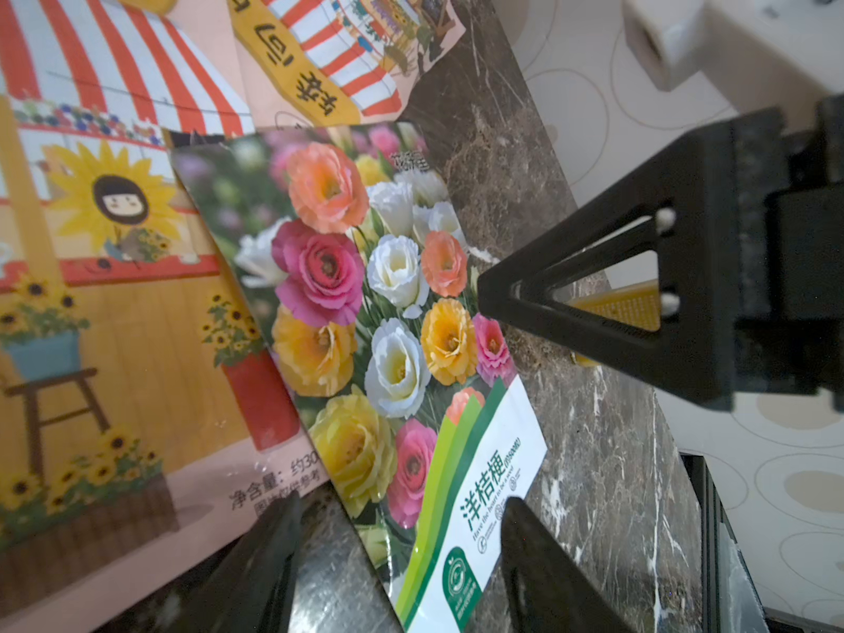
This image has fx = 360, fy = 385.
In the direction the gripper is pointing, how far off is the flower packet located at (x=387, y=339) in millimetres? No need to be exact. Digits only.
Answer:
50
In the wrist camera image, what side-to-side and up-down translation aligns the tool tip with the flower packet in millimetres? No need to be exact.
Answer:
left by 3, then up by 22
